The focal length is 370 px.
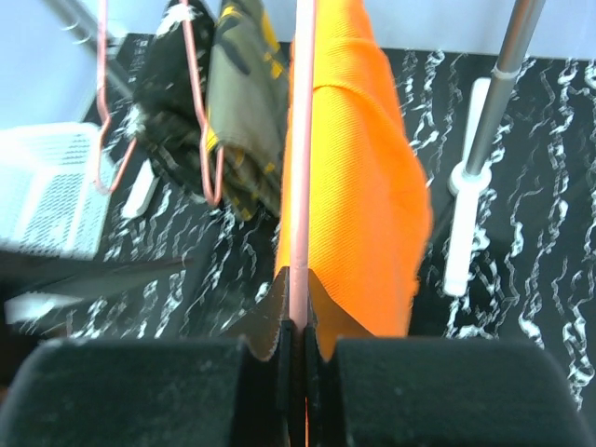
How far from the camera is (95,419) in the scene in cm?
2.9

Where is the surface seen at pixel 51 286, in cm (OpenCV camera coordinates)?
(-13.2, 3.1, 19.0)

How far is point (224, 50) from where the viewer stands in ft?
1.46

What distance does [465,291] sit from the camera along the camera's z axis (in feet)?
1.71

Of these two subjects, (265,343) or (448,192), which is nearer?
(265,343)

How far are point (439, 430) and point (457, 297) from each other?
556 mm

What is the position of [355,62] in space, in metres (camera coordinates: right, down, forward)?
(0.028, -0.086, 0.189)

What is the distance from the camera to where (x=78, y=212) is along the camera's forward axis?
593 millimetres

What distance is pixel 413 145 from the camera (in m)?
0.63

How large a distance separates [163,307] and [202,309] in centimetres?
7.4

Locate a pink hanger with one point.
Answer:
[300, 140]

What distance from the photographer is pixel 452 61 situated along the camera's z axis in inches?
26.25

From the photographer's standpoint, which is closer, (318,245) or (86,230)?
(318,245)

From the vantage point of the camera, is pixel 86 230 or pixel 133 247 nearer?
pixel 86 230

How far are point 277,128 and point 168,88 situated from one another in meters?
0.14

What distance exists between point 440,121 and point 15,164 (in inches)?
32.83

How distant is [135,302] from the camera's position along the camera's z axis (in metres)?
0.64

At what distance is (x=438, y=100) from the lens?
64.6cm
